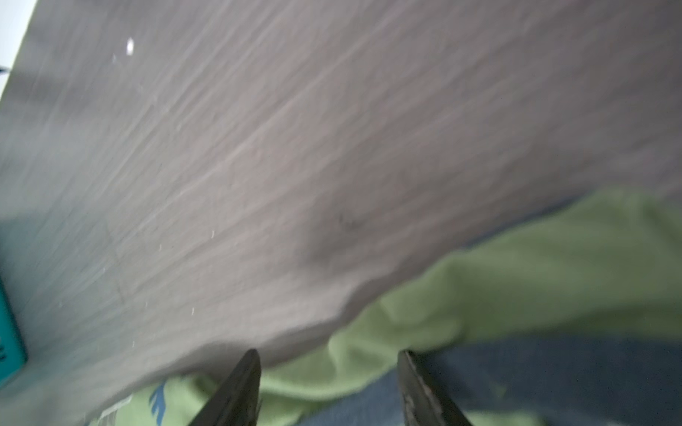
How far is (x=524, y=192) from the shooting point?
0.083 meters

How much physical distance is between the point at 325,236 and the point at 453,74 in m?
0.076

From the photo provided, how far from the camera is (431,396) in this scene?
70mm

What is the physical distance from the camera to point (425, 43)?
8.9 cm

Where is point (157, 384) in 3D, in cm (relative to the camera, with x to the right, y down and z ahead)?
(-14.1, 12.4, 18.4)

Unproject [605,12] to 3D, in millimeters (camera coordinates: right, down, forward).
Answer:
(72, -51, 72)

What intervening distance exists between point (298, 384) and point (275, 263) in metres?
0.057

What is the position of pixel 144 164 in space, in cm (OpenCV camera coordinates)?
(-12.9, -3.0, 15.9)

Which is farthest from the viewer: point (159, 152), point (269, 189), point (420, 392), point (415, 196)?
point (159, 152)

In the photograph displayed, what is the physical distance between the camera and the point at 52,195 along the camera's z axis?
225 mm

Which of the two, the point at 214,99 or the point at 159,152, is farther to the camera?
the point at 159,152

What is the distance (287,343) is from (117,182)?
0.539 feet

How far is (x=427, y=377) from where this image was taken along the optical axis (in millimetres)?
77

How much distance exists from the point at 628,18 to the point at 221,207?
0.164m

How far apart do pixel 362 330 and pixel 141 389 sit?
0.701ft

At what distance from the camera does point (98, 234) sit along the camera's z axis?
196 mm

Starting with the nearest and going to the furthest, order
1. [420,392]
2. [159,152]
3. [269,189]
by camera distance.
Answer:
1. [420,392]
2. [269,189]
3. [159,152]

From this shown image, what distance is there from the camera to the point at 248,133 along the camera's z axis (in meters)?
0.123

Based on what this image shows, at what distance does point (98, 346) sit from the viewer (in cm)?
22.1

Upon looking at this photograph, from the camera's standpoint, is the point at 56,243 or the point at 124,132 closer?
the point at 124,132

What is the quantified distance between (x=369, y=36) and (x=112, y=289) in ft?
0.831

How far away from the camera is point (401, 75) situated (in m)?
0.094

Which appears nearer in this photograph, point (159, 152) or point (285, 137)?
point (285, 137)
